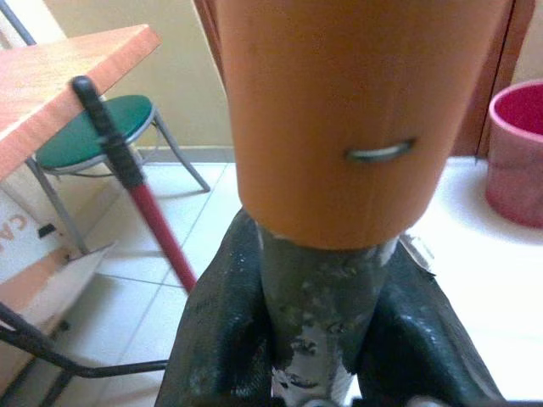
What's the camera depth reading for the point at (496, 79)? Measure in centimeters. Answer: 94.5 cm
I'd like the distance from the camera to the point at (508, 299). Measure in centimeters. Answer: 79.2 cm
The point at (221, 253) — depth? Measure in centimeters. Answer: 7.1 cm
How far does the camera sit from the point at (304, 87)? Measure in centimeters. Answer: 4.6 cm
